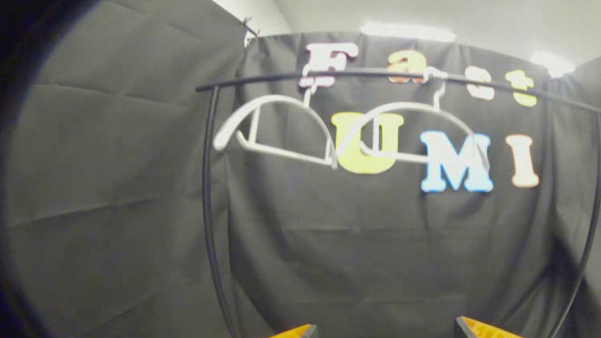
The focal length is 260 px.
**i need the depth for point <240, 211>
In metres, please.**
1.126 m

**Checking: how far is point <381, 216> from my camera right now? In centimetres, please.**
97.0 cm

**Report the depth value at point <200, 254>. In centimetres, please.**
98.7 cm

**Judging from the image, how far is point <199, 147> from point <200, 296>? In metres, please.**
0.715 m

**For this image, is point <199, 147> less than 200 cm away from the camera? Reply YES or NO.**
YES

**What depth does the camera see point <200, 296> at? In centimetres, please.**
91.0 cm

